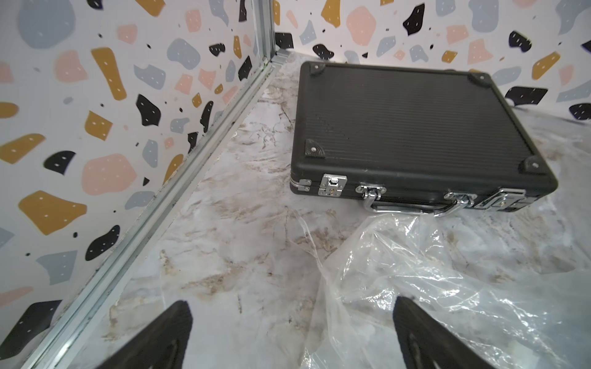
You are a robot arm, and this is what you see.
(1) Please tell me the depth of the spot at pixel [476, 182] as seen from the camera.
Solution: Around 22.4 cm.
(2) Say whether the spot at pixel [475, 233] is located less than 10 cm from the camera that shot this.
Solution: No.
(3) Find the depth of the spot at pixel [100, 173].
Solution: Looks like 25.5 cm.
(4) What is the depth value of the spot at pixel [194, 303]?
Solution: I'd say 21.7 cm.
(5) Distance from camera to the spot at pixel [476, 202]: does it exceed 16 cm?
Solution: Yes.
